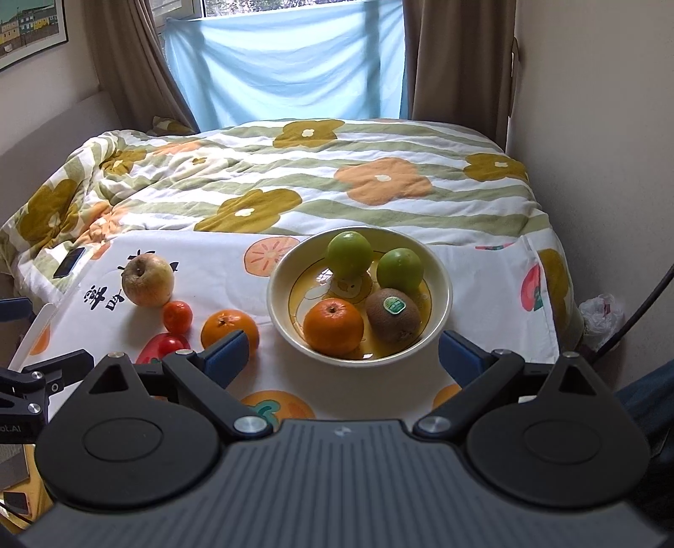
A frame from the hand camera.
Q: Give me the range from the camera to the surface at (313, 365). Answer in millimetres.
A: 303 millimetres, roughly.
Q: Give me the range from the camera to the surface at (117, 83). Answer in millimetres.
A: 1257 millimetres, roughly.
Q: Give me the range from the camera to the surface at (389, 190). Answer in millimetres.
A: 863 millimetres, roughly.
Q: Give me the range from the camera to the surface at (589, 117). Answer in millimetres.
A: 638 millimetres, roughly.
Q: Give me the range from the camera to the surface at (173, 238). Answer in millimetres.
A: 472 millimetres, roughly.
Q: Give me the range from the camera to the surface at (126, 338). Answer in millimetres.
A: 328 millimetres, roughly.
